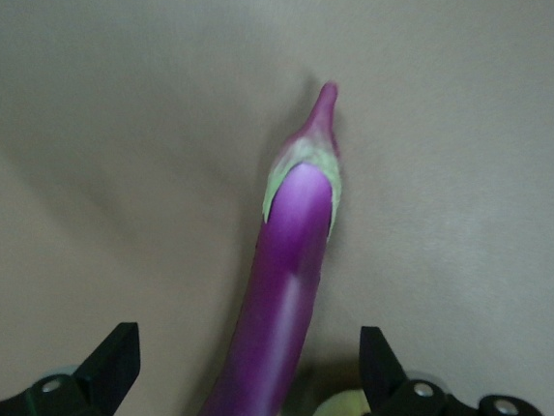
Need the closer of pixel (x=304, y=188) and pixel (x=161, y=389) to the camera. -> Of pixel (x=304, y=188) and pixel (x=161, y=389), the camera is closer to pixel (x=304, y=188).
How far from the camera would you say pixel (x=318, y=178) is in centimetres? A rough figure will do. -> The depth of pixel (x=318, y=178) is 18cm.
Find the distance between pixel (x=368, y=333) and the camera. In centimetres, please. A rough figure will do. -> The distance between the camera and pixel (x=368, y=333) comes out to 14cm.
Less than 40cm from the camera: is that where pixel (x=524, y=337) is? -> Yes
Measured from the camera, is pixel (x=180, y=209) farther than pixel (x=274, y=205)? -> Yes
